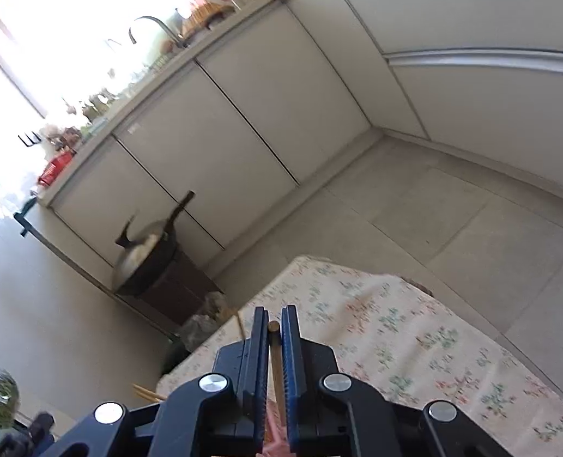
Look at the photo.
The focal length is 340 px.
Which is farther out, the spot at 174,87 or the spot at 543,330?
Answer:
spot at 174,87
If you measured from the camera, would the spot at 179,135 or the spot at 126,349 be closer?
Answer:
spot at 126,349
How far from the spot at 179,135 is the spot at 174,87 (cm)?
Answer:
18.1
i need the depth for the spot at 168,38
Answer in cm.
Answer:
132.1
